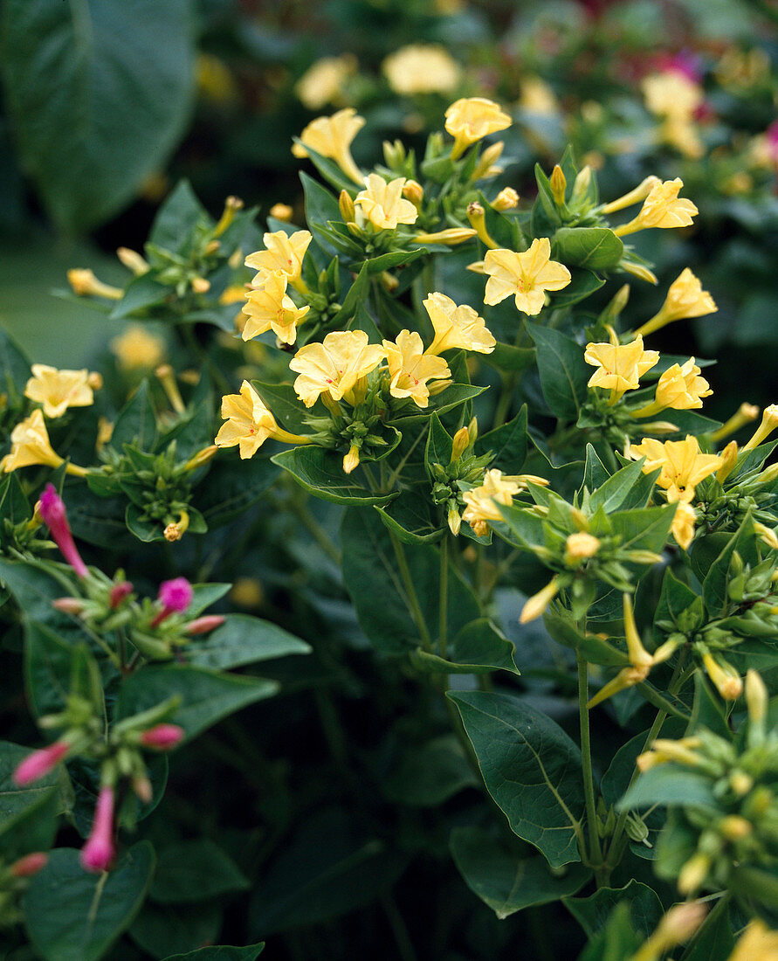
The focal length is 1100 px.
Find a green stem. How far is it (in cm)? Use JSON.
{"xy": [587, 763], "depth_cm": 41.5}
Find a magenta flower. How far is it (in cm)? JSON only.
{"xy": [99, 834], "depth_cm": 34.9}
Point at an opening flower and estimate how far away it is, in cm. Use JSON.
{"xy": [334, 366], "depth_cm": 41.2}
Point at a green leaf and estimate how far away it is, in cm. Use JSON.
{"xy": [527, 770], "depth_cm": 42.9}
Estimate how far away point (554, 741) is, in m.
0.437
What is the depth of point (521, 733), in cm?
43.0
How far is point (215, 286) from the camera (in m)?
0.535
